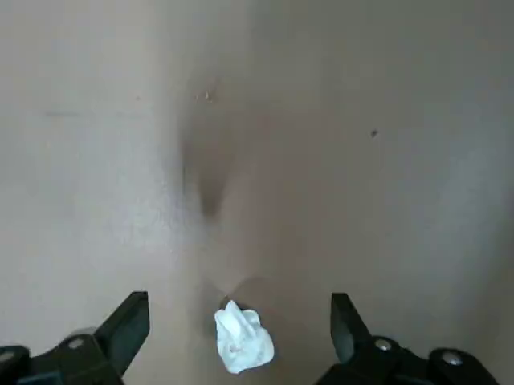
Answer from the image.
<question>Up or down relative to the camera picture to get the arm pointing at the modeling clay sample located at 243,339?</question>
<answer>down</answer>
<question>Compute the distance along the gripper's forward axis from the finger tips to the modeling clay sample located at 243,339. (Unit: cm) Roughly is fine.</question>
<answer>5</answer>
